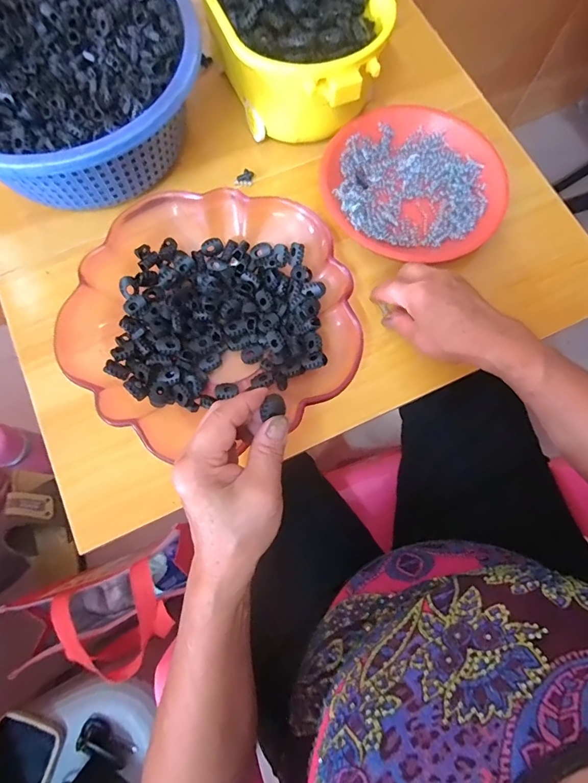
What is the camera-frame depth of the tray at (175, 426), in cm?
37.8
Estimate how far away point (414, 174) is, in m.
0.44
